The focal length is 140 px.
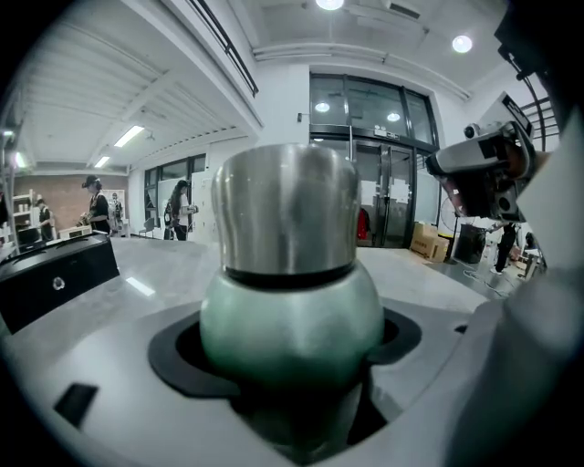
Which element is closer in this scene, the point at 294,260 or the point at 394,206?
the point at 294,260

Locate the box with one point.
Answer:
[55,283]

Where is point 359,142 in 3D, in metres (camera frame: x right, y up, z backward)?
(1.593, 2.081, -2.610)

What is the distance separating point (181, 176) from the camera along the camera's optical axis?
341.0 cm

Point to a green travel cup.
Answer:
[290, 315]

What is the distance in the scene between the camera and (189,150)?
9.721ft

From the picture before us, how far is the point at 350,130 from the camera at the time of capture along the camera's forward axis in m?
2.522

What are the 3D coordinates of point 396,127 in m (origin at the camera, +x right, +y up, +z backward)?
(2.702, 2.712, -2.443)

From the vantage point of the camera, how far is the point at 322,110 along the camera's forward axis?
102.40 inches

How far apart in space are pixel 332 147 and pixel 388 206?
189.7cm

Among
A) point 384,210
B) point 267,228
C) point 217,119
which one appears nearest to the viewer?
point 267,228

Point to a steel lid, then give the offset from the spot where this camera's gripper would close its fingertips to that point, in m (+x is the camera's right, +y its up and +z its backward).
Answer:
(289, 208), offset (-0.008, 0.067, 0.038)

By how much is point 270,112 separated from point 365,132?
2.206 metres

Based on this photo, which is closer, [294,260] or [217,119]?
[294,260]

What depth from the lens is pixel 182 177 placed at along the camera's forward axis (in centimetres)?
340.7

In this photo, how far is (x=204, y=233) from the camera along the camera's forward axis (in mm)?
2772

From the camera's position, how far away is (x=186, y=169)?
3.341 m

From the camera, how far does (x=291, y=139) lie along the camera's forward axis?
2.574m

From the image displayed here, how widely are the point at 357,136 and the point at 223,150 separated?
3.141m

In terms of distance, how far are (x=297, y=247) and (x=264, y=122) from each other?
11.706 ft
